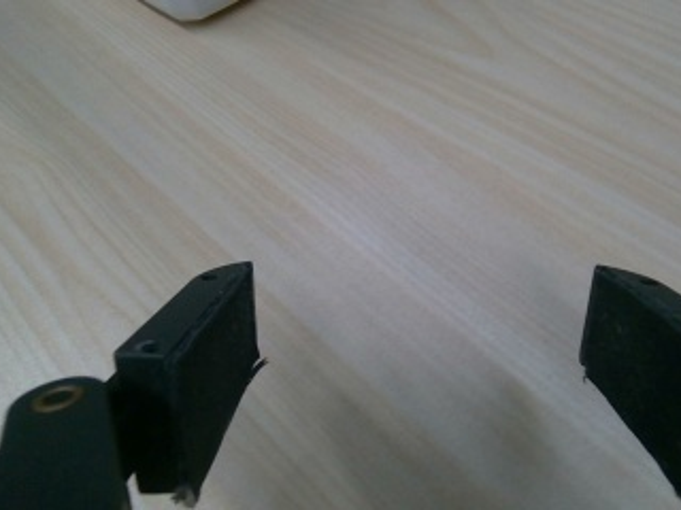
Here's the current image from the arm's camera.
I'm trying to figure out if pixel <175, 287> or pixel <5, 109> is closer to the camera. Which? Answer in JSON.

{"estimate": "pixel <175, 287>"}

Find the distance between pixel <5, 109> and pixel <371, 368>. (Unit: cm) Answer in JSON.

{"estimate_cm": 17.2}

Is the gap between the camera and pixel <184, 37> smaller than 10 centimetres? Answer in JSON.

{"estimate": false}

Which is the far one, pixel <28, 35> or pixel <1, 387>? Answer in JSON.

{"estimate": "pixel <28, 35>"}

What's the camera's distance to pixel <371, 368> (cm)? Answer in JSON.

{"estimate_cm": 12.5}

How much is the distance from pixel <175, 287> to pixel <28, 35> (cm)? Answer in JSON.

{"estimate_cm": 14.7}

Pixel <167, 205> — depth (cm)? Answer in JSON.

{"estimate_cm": 15.7}

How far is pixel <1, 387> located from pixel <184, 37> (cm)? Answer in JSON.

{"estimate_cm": 14.7}

